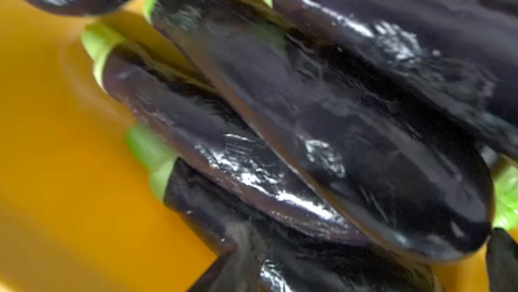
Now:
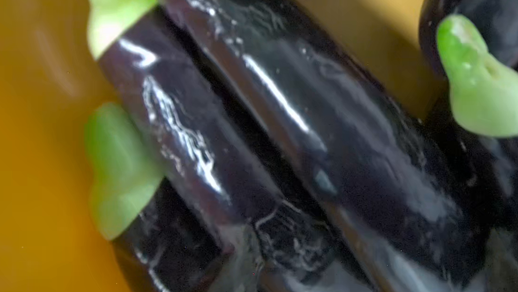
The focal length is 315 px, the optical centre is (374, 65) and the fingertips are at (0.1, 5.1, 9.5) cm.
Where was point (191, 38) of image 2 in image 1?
[139, 57]
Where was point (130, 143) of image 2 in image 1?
[150, 138]
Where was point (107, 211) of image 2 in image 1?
[155, 184]
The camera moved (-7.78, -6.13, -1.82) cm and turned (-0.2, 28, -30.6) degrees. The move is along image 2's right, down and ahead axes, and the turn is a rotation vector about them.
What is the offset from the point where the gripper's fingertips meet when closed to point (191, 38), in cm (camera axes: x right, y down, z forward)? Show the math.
Match in image 1: (139, 57)
Lens distortion: small
Without the rotation = (139, 57) rotated by (0.2, -28, 30.6) degrees = (-190, -227)
Parallax in x = -190 - 191 = -381 px
Pixels from centre = -190 - 374 = -564 px
Depth = (focal length * move right - pixels from centre * move ahead) / parallax = (315 * (-7.78) - (-564) * (-1.82)) / (-381) = (-2450.7 - 1026.48) / (-381) = -3477.18 / (-381) = 9.1 cm
Right of the camera = (x - centre x) * depth / focal length = (191 - 374) * 9.1 / 315 = -5.3 cm
Down from the camera = (y - centre y) * depth / focal length = (38 - 65) * 9.1 / 315 = -0.8 cm
Offset = (right, down, depth) - fingertips = (-5.3, -0.8, 9.1) - (0.1, 5.1, 9.5) = (-5.4, -5.9, -0.4) cm
Between the fingers? no
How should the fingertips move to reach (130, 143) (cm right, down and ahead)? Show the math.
Match in image 1: (150, 138)
Lens distortion: small
Without the rotation = (150, 138) rotated by (0.2, -28, 30.6) degrees = (-265, -96)
Parallax in x = -265 - 130 = -395 px
Pixels from centre = -265 - 374 = -639 px
Depth = (focal length * move right - pixels from centre * move ahead) / parallax = (315 * (-7.78) - (-639) * (-1.82)) / (-395) = (-2450.7 - 1162.98) / (-395) = -3613.68 / (-395) = 9.1 cm
Right of the camera ~ -7.1 cm
Down from the camera ~ 2.1 cm
Offset = (right, down, depth) - fingertips = (-7.1, 2.1, 9.1) - (0.1, 5.1, 9.5) = (-7.2, -3.0, -0.4) cm
Between the fingers? no
